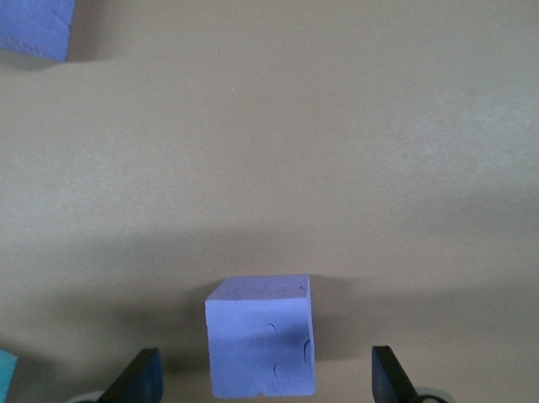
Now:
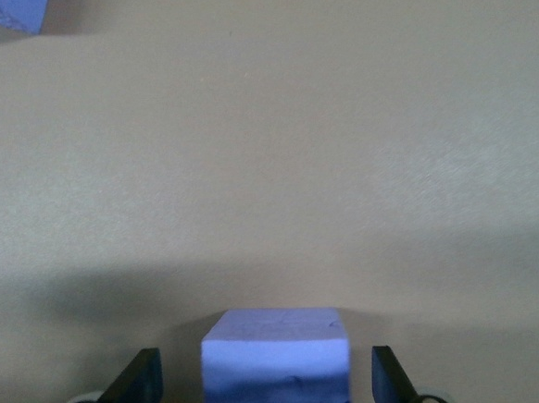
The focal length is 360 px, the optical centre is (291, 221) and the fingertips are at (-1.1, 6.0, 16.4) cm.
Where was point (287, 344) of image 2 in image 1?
[265, 302]
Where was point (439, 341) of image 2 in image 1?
[392, 299]
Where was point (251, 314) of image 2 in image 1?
[243, 281]
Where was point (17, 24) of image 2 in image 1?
[47, 56]
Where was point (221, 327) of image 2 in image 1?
[220, 291]
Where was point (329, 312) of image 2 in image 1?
[302, 278]
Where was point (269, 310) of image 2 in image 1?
[258, 277]
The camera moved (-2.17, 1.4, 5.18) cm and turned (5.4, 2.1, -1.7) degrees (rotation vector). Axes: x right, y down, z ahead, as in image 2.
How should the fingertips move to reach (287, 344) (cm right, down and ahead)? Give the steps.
Match in image 1: (265, 302)
Lens distortion: small
Corrected for the turn = (265, 302) rotated by (-5.4, -2.1, 1.7) degrees = (248, 338)
Shift in x = 248 - 287 = -39 px
Pixels from centre = 248 - 291 = -43 px
Depth = (focal length × move right - pixels from centre × move ahead) / shift = (360 × (-2.17) - (-43) × 5.18) / (-39) = (-781.2 - (-222.74)) / (-39) = -558.46 / (-39) = 14.3 cm
Right of the camera = (x - centre x) × depth / focal length = (287 - 291) × 14.3 / 360 = -0.2 cm
Down from the camera = (y - centre y) × depth / focal length = (344 - 221) × 14.3 / 360 = 4.9 cm
Offset = (right, down, depth) - fingertips = (-0.2, 4.9, 14.3) - (-1.1, 6.0, 16.4) = (0.9, -1.1, -2.1) cm
Would the fingertips close on that exact spot? maybe
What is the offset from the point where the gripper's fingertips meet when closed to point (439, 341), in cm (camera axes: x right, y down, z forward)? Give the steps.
Match in image 1: (392, 299)
Lens distortion: small
Corrected for the turn = (392, 299) rotated by (-5.4, -2.1, 1.7) degrees = (377, 337)
Shift in x = 377 - 439 = -62 px
Pixels from centre = 377 - 291 = 86 px
Depth = (focal length × move right - pixels from centre × move ahead) / shift = (360 × (-2.17) - 86 × 5.18) / (-62) = (-781.2 - 445.48) / (-62) = -1226.68 / (-62) = 19.8 cm
Right of the camera = (x - centre x) × depth / focal length = (439 - 291) × 19.8 / 360 = 8.1 cm
Down from the camera = (y - centre y) × depth / focal length = (341 - 221) × 19.8 / 360 = 6.6 cm
Offset = (right, down, depth) - fingertips = (8.1, 6.6, 19.8) - (-1.1, 6.0, 16.4) = (9.2, 0.6, 3.4) cm
Would the fingertips close on that exact spot? no
